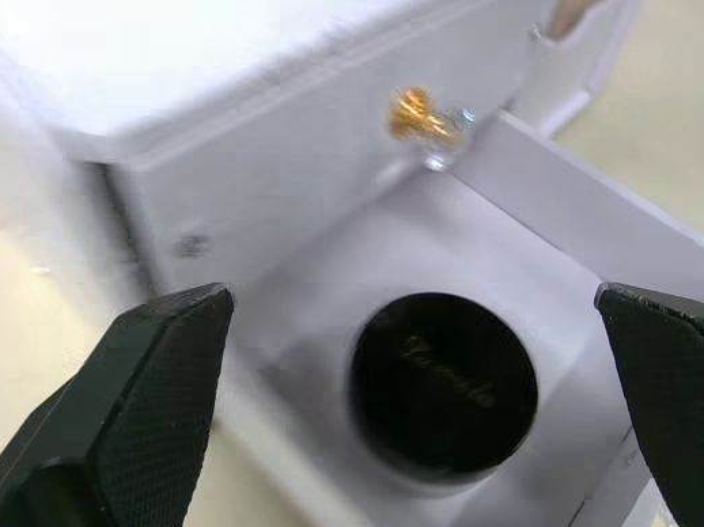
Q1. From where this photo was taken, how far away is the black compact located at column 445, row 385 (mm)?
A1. 142

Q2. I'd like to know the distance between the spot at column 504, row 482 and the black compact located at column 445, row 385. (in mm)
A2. 48

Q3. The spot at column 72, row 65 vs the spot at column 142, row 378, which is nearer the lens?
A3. spot at column 142, row 378

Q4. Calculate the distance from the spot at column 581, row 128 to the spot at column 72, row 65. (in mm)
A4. 283

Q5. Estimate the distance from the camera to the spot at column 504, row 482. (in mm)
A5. 164

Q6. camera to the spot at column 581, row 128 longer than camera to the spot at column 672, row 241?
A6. yep

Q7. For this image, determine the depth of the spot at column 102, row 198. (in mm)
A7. 92

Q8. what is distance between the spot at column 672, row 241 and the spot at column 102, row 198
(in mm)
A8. 173

